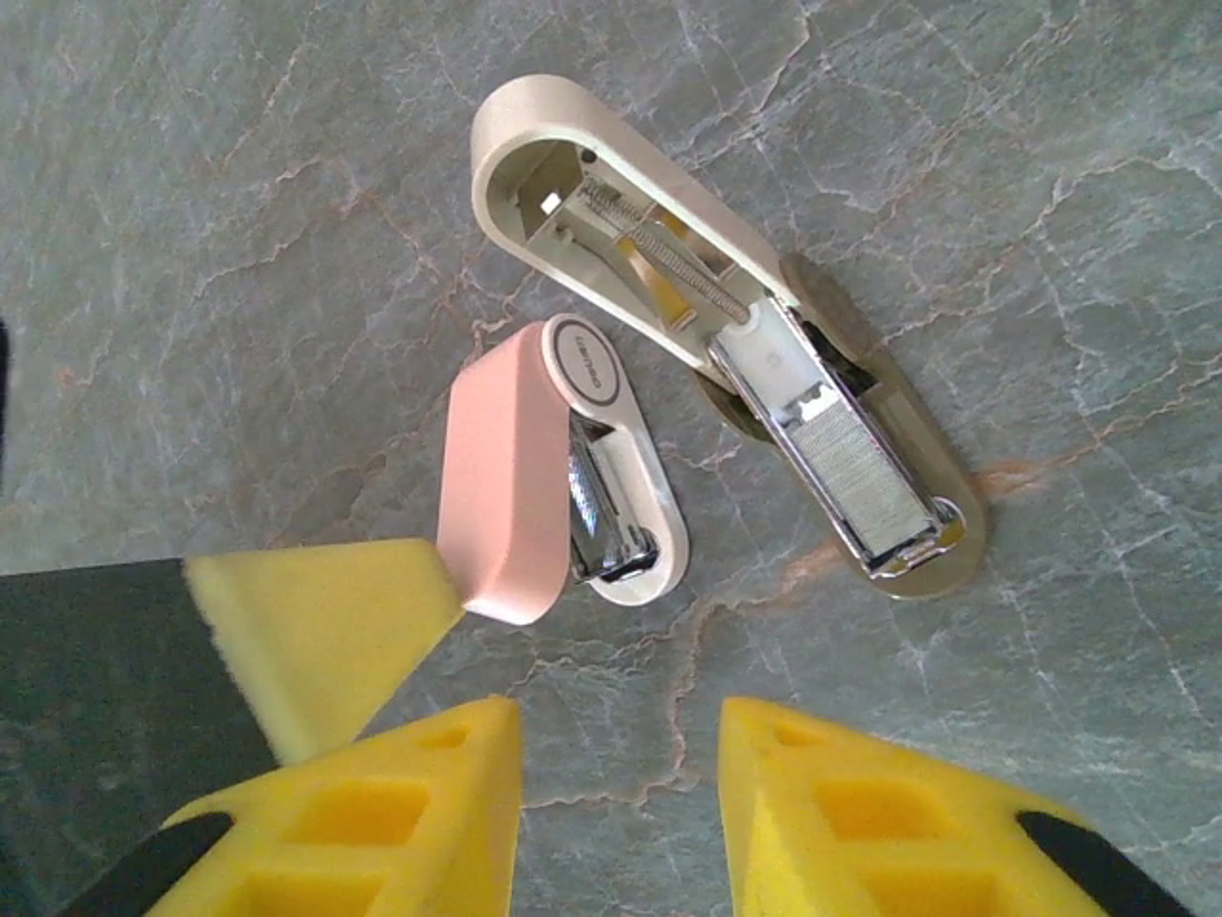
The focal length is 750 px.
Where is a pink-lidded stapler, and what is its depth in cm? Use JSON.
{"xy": [554, 478], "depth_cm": 14.6}
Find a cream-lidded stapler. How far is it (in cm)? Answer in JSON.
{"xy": [575, 191], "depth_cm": 10.5}
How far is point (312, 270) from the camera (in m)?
0.239
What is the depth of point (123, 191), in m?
0.304
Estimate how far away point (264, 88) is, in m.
0.245
